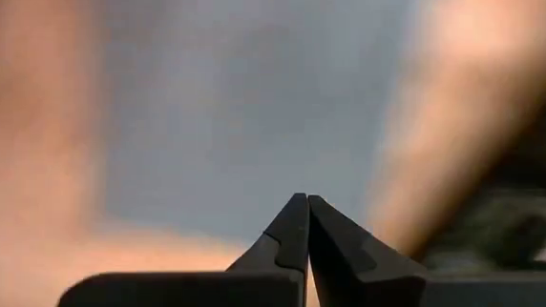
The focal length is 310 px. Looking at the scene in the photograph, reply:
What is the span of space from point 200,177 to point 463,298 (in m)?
0.211

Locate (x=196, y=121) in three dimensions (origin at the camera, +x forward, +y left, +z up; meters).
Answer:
(0.220, 0.054, 0.023)

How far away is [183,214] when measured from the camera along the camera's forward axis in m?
0.240

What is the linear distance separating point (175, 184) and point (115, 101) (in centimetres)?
7.1

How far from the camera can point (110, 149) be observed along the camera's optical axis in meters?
0.221

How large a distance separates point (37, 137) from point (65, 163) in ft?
0.079

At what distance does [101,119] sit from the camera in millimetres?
214

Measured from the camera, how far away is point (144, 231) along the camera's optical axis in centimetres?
24.2

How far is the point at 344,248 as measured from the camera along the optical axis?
68 mm

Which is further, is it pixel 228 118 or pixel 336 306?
pixel 228 118

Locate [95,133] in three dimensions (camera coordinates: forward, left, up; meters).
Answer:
(0.217, 0.123, 0.014)

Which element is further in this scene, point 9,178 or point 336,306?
point 9,178

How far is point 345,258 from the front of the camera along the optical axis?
0.211ft

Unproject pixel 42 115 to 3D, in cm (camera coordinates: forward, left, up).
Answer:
(21.1, 15.6, 2.6)

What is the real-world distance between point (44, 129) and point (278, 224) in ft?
0.689

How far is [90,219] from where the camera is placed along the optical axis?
0.238 meters

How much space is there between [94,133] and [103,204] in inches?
2.18

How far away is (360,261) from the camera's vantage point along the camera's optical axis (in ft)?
0.203

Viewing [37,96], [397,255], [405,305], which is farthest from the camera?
[37,96]

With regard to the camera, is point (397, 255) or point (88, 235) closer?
point (397, 255)

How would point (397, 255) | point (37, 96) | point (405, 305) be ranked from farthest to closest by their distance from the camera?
point (37, 96) → point (397, 255) → point (405, 305)

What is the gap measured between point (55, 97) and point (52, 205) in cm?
8.2

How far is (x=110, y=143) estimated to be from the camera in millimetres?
220
